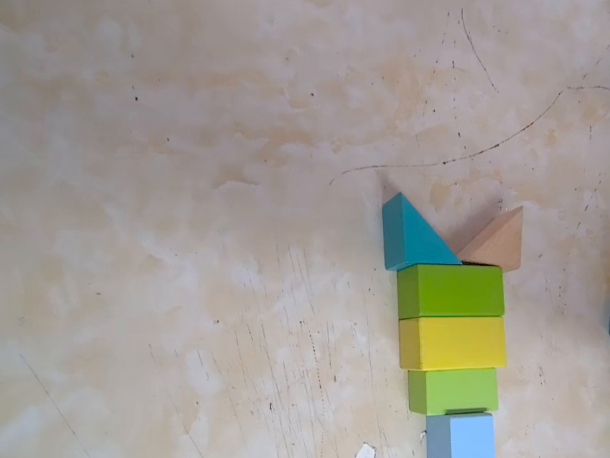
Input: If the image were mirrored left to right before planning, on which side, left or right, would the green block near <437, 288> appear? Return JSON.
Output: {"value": "left"}
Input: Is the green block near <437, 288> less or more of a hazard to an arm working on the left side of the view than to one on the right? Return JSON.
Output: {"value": "less"}
